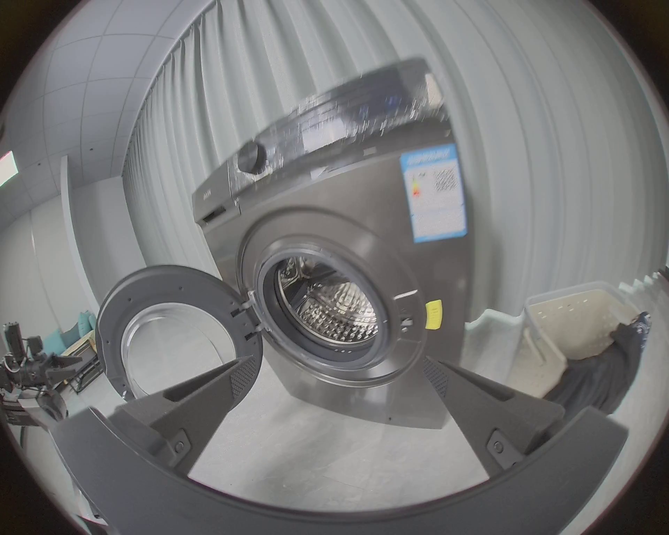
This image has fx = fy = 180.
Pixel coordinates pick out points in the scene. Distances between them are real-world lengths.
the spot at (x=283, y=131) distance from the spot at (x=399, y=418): 29.1 in
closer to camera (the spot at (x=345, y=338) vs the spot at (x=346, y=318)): the spot at (x=345, y=338)
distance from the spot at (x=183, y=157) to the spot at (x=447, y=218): 69.3 in
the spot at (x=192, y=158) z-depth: 39.5 in
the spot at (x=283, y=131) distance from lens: 9.3 in
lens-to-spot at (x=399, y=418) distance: 16.7 in
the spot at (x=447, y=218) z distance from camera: 7.9 in
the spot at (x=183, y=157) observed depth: 40.4 in
